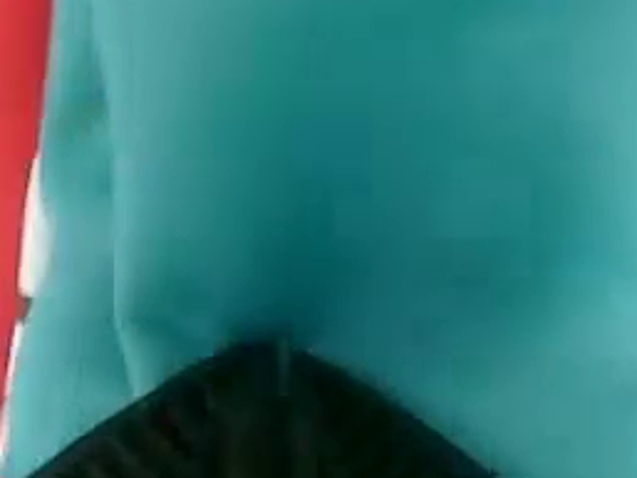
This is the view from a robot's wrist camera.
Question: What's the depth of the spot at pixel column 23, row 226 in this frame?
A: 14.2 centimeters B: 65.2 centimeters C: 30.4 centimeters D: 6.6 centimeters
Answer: A

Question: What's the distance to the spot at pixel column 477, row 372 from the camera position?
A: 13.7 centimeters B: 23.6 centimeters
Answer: A

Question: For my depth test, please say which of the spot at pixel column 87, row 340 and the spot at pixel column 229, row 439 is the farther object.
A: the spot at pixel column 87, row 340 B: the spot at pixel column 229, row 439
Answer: A

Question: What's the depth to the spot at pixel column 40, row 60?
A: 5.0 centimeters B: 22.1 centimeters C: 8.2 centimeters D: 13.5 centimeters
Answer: D

